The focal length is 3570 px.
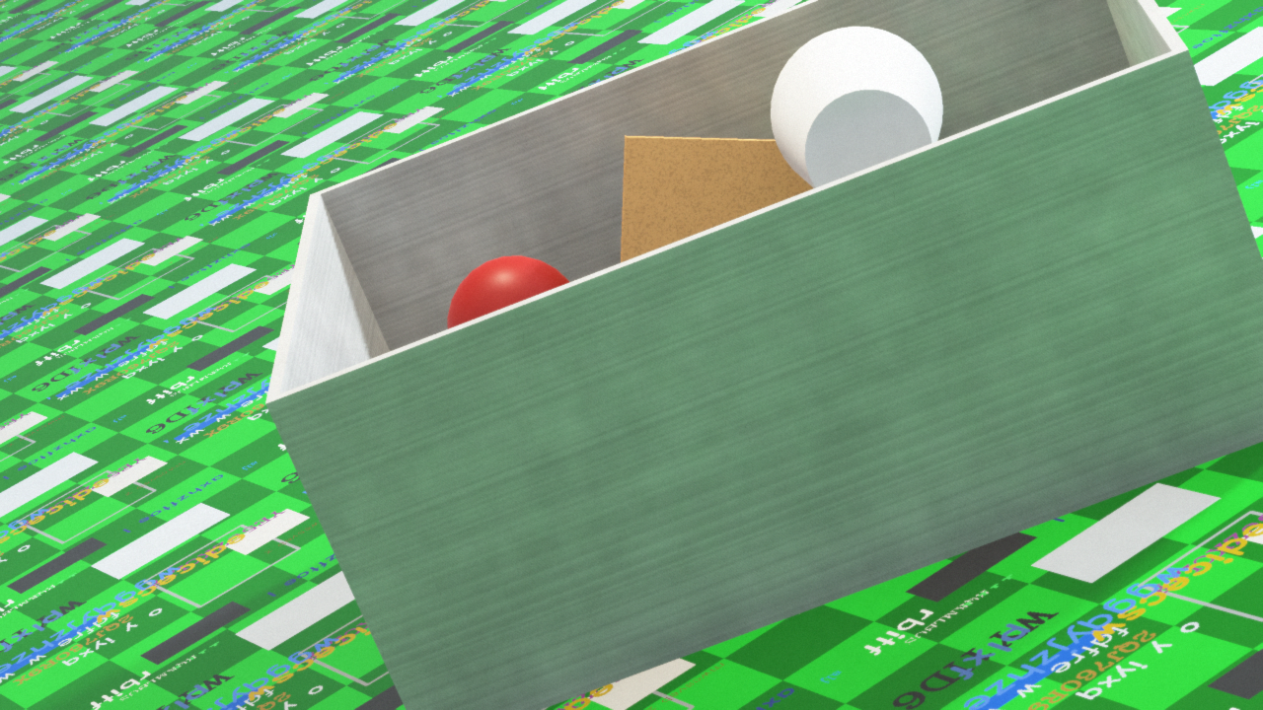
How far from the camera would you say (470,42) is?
2684mm

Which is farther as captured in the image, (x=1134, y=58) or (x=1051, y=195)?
(x=1134, y=58)

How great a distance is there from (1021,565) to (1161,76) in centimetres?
20.7

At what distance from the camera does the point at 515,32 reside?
8.728ft

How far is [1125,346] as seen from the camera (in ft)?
4.80

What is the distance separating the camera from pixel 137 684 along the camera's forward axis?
1721 millimetres

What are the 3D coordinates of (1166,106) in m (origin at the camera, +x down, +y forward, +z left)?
(-0.099, 1.432, -0.214)

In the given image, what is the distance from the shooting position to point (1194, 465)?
58.37 inches

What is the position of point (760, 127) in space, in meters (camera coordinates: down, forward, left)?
(-0.110, 1.735, -0.063)

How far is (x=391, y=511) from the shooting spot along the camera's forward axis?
1481 mm

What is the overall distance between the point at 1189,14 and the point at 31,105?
1.34 m

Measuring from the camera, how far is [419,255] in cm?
175.3

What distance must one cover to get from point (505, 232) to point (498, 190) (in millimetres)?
21

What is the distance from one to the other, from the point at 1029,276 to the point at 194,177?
4.184 feet

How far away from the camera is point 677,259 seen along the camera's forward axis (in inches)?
57.00

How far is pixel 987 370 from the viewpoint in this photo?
146.7cm

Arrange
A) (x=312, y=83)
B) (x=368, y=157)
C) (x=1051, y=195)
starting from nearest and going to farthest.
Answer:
1. (x=1051, y=195)
2. (x=368, y=157)
3. (x=312, y=83)

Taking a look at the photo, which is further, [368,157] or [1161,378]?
[368,157]

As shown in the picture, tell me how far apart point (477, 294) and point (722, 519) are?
17.6cm

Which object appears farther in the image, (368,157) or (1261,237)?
(368,157)

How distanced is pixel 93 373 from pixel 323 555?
50.9 cm

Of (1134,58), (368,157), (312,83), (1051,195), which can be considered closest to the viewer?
(1051,195)

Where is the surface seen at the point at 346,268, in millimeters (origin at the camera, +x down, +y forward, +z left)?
(-42, 1736, 138)
